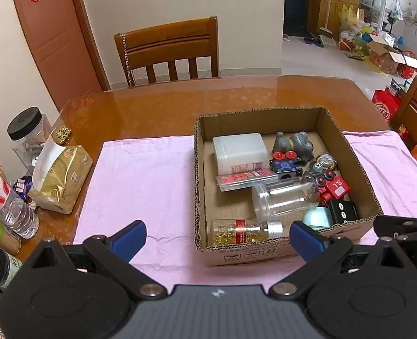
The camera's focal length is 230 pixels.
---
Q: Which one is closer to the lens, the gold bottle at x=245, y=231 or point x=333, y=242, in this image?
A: Point x=333, y=242 is nearer the lens.
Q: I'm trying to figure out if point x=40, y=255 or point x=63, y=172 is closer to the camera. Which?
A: Point x=40, y=255 is closer.
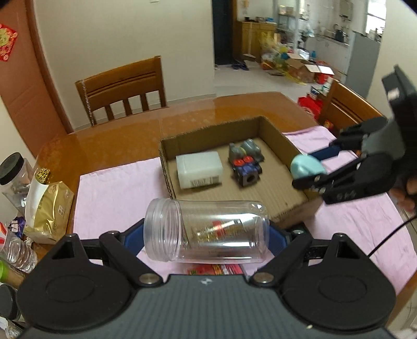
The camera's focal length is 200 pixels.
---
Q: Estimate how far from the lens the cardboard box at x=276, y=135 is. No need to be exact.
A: Roughly 395 millimetres from the viewpoint.
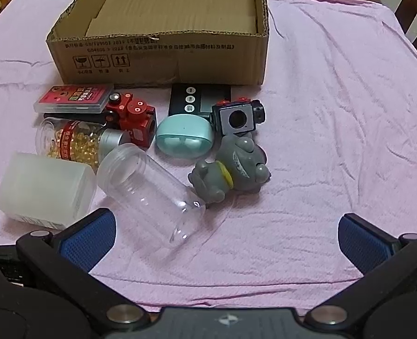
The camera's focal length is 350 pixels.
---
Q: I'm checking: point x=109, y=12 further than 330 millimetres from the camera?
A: yes
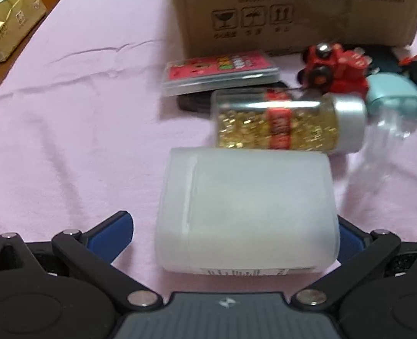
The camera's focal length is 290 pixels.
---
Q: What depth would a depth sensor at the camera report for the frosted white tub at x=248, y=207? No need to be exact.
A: 122 millimetres, roughly.
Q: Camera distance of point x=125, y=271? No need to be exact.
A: Approximately 153 millimetres.
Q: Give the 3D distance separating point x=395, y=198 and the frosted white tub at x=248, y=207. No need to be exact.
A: My estimate is 111 millimetres.
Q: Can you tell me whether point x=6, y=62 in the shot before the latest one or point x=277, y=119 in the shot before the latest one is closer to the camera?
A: point x=277, y=119 in the shot before the latest one
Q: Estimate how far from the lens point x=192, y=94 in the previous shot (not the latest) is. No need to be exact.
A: Maybe 380 millimetres.
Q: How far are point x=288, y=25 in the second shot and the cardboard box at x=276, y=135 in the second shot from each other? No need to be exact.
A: approx 4028 millimetres
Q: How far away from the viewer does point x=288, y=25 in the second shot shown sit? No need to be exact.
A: Estimated at 2739 millimetres.
